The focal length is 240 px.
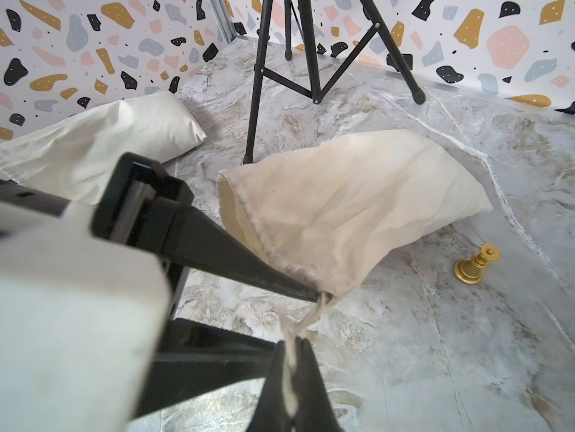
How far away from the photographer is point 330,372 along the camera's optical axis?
0.946ft

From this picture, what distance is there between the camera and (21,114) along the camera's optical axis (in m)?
0.517

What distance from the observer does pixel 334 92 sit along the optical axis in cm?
50.3

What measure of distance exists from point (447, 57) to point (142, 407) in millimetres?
597

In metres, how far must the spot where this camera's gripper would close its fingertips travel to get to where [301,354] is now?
0.013

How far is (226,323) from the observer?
0.344 meters

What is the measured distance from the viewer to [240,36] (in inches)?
27.86

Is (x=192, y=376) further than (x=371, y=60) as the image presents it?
No

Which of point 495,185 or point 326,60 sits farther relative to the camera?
point 326,60

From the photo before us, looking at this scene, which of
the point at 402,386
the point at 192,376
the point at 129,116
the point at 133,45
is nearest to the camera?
the point at 192,376

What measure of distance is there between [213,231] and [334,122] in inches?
16.59

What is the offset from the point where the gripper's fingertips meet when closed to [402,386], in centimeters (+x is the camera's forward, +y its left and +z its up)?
(17.0, -12.5, -12.6)

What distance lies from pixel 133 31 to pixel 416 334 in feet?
2.682

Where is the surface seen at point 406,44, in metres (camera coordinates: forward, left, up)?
(0.467, -0.235, 0.314)

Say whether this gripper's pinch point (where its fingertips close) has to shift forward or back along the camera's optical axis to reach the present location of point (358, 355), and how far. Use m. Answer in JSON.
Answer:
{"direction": "forward", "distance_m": 0.193}

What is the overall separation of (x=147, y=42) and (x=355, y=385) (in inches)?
31.93

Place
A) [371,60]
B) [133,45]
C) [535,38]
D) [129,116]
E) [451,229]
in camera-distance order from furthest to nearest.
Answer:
1. [133,45]
2. [371,60]
3. [129,116]
4. [535,38]
5. [451,229]

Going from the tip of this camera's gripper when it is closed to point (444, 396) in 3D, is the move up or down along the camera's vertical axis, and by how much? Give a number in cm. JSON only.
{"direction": "down", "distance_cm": 12.9}

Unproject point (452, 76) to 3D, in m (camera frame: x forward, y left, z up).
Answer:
(0.454, -0.318, 0.249)

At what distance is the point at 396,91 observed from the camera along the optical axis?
0.464 m

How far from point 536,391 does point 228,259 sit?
342mm

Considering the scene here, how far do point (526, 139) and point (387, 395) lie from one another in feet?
1.316

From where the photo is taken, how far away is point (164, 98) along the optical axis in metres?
0.499

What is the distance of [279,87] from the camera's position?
0.556 meters

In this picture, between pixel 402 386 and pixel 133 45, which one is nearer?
pixel 402 386

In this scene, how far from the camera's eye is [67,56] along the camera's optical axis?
53.0cm

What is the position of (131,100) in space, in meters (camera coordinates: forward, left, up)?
(0.475, 0.301, 0.207)
